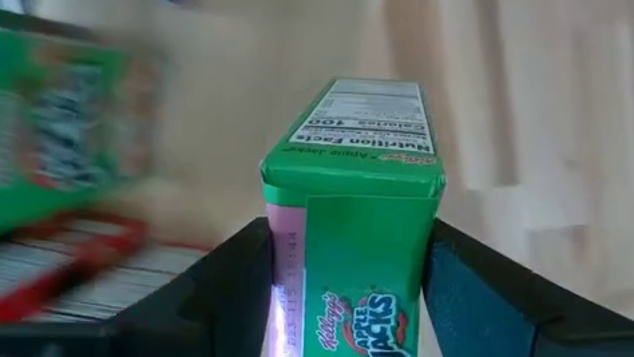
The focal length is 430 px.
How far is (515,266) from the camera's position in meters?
0.079

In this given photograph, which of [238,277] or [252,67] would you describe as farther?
[252,67]

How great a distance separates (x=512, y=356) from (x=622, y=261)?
352 mm

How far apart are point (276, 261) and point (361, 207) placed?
0.076 ft

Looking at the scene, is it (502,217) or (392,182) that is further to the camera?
(502,217)

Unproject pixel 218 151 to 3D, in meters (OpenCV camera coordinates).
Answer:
(-0.091, -0.025, 0.398)

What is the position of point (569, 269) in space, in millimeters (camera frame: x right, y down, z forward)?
(205, 74, 355)

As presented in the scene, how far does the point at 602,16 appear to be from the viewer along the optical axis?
31.7 cm

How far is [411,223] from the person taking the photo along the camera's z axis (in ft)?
0.299

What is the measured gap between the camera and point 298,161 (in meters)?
0.091

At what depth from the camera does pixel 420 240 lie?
93mm

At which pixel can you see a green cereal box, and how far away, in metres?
(352,241), 0.093 metres

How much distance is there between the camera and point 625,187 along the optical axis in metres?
0.335

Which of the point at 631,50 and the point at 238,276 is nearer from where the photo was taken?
the point at 238,276

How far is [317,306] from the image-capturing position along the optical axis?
0.099 metres

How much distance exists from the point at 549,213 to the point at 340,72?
204mm

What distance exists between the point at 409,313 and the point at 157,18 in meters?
0.378

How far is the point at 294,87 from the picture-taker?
1.229ft
